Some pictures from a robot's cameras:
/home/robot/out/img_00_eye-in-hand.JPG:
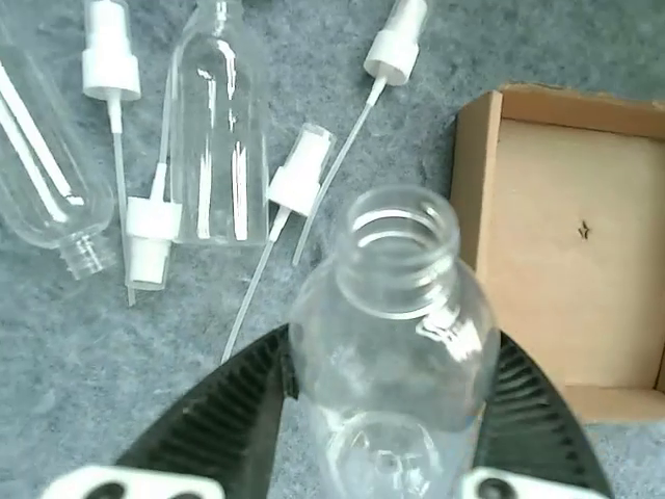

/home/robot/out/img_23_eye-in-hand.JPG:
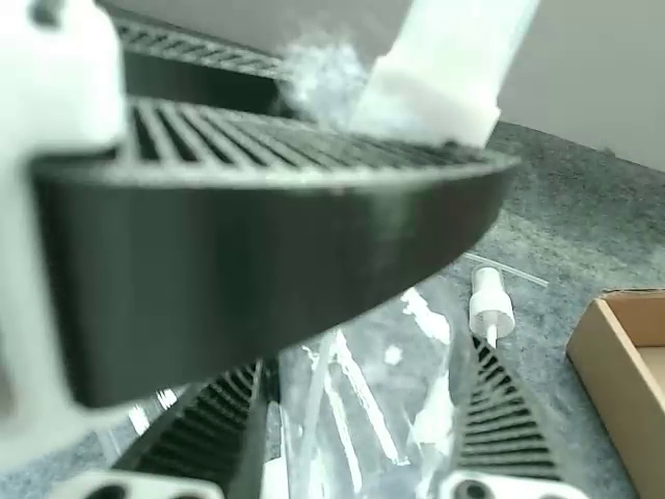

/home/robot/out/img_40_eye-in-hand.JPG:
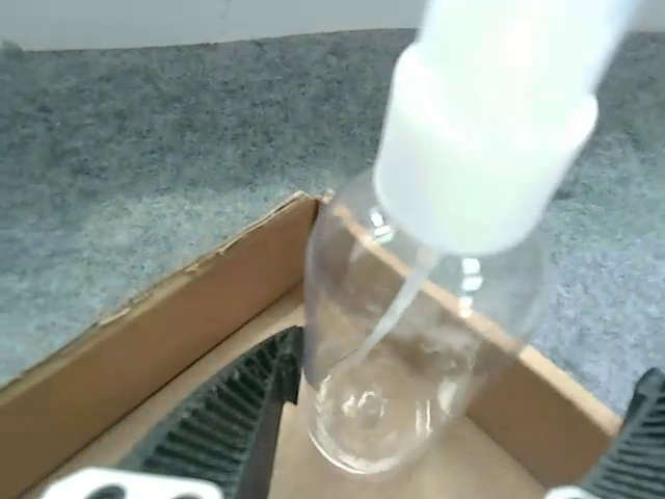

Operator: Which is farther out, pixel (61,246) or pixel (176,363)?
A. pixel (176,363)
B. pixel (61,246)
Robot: B
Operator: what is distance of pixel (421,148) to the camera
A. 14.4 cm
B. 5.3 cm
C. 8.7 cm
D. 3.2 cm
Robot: B
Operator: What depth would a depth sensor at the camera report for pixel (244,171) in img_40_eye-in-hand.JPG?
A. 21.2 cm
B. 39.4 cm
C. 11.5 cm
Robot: A
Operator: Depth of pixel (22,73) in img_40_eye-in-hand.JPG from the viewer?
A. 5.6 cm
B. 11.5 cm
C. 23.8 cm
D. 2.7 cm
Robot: C
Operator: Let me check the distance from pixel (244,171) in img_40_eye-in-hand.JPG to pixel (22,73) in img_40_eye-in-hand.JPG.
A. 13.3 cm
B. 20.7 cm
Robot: A
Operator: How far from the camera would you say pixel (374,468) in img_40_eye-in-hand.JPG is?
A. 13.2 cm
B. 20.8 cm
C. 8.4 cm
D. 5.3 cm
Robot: A
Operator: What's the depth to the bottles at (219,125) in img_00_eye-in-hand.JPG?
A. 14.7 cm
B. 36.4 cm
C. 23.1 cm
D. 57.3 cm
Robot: C
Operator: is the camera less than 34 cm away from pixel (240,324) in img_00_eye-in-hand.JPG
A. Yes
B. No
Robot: A
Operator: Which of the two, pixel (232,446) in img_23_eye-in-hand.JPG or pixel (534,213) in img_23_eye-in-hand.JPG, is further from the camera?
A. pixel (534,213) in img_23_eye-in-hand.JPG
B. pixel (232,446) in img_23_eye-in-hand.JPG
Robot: A
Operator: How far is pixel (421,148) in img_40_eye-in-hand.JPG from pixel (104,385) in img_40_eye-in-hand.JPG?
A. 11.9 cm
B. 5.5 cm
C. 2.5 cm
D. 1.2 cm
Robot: A
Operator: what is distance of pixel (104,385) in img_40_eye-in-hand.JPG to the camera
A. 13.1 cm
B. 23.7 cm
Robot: A
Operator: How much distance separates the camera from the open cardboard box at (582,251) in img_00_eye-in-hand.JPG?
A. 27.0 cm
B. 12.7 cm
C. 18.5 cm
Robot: A
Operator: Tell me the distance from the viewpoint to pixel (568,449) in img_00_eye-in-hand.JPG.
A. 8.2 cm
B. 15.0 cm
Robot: A
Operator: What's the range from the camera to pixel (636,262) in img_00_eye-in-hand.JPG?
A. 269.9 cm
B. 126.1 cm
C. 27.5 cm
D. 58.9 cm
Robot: C
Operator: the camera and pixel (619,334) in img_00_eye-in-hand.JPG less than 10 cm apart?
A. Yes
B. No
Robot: B
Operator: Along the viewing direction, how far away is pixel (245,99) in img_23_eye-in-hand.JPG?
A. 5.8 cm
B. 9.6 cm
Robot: B
